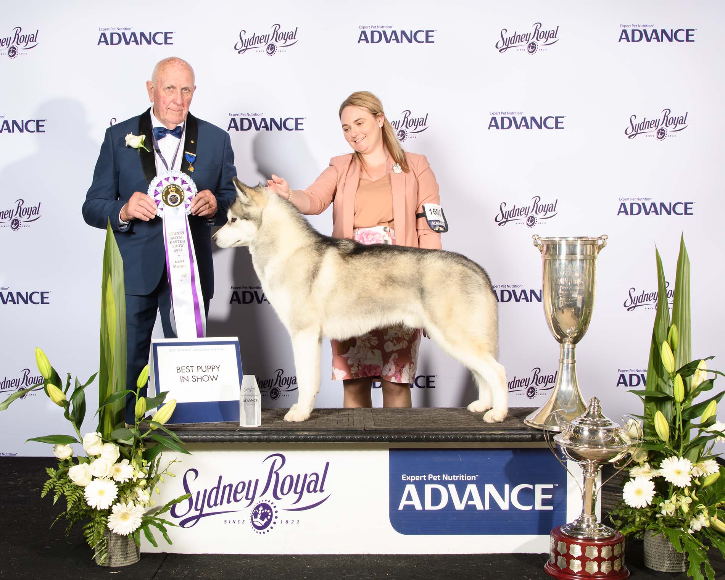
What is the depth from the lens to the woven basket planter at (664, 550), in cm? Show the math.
Edge pixels: (643, 554), (686, 554)
Real size parallel to the image plane ≈ 18.7 cm
Size in the image = 686 - 643 = 43 px
Focal length ≈ 640 px
Depth = focal length · real size / size in the image = 640 · 18.7 / 43 = 278.3 cm
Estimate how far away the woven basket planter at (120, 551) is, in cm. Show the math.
Edge pixels: (102, 560), (139, 560)
Real size parallel to the image plane ≈ 16.4 cm
Size in the image = 139 - 102 = 37 px
Depth = focal length · real size / size in the image = 640 · 16.4 / 37 = 283.7 cm
